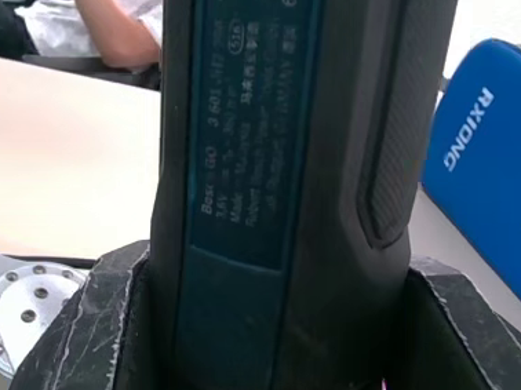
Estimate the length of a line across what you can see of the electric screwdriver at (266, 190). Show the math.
Actual size ≈ 3.2 cm
Edge pixels: (159, 185), (413, 197)
Size in pixels = √((413 - 159)² + (197 - 185)²) = 254 px
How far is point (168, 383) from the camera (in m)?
0.078
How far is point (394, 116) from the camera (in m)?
0.061
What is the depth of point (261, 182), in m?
0.062
